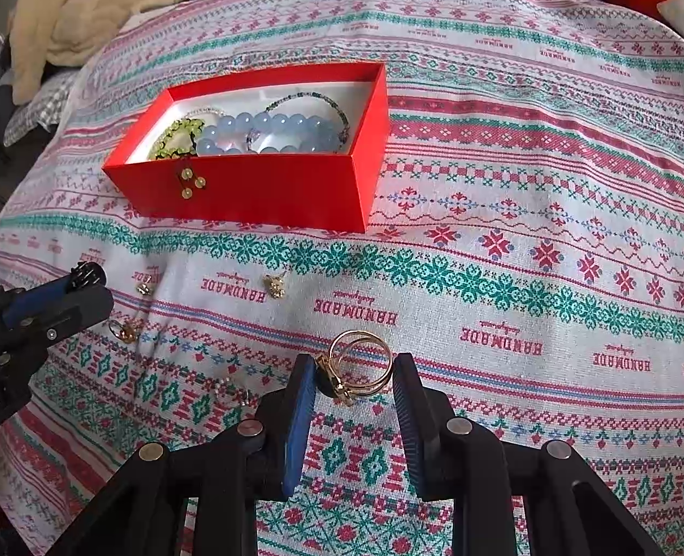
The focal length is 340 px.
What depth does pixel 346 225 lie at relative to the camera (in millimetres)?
181

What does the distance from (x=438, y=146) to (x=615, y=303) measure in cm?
15.1

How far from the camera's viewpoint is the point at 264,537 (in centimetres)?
10.3

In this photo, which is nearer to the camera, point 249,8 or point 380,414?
point 380,414

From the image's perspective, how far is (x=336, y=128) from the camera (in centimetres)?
17.4

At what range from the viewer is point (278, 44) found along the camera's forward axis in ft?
1.02

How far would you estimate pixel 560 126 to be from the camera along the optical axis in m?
0.19

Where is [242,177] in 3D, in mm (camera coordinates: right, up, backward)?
(-52, 52, -163)

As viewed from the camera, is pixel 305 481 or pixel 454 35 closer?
pixel 305 481

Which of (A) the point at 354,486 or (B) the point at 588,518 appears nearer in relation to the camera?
(B) the point at 588,518

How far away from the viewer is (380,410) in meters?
0.14

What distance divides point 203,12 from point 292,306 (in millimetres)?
521

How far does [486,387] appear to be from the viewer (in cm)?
13.3

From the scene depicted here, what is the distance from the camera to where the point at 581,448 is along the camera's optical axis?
0.11 m

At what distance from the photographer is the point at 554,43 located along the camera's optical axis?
0.777ft

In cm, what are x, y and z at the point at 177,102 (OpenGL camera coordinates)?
(-13.7, 14.4, -22.4)

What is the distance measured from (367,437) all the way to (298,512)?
0.04 meters

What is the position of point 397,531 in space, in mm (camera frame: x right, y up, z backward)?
(21, -101, -103)

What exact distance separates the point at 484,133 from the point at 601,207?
0.10 meters

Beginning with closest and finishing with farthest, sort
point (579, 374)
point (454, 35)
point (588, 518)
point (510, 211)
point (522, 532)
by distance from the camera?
point (588, 518)
point (522, 532)
point (579, 374)
point (510, 211)
point (454, 35)

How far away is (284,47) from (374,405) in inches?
13.63

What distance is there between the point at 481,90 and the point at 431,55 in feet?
0.26

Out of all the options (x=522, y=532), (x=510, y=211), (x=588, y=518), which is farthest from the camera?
(x=510, y=211)
